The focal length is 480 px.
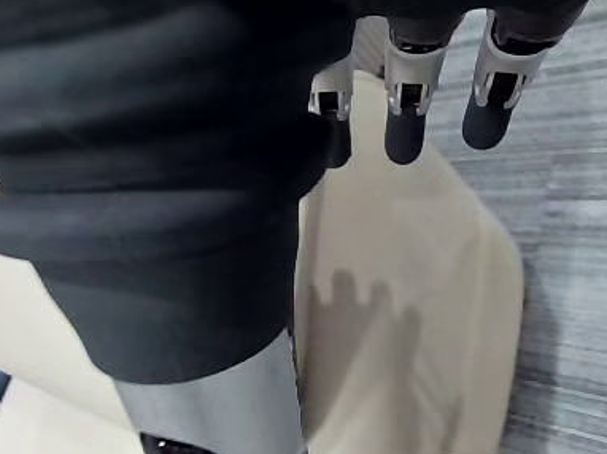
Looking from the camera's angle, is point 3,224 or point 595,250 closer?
point 3,224

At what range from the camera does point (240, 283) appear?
0.216 ft

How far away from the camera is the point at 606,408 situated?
0.511 metres

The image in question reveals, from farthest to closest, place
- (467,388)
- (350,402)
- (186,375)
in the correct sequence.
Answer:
(467,388) → (350,402) → (186,375)

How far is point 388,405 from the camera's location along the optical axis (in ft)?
1.155

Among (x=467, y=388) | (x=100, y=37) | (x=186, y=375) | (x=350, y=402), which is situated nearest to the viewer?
(x=100, y=37)

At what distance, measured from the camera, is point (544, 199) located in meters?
0.615

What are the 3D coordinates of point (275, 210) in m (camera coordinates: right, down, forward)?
(-0.004, -0.002, 0.064)

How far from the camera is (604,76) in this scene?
62.0 centimetres

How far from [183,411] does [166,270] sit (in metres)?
0.025

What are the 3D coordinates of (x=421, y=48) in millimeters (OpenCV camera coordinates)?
(35, -53, 143)

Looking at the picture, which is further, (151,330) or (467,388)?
(467,388)

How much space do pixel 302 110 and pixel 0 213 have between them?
0.129 feet

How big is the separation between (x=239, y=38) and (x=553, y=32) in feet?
0.283

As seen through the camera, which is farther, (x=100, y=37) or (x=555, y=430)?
(x=555, y=430)

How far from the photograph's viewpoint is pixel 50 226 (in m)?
0.059

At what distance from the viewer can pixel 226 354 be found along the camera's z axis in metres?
0.070

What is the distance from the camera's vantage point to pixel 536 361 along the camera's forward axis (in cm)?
56.5

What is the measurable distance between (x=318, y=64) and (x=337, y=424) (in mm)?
304

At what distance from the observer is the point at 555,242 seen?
1.945ft

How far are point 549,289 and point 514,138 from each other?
0.719ft

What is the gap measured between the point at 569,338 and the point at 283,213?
60.0 cm

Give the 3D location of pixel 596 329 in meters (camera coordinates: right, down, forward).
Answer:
(0.346, 0.121, 0.540)
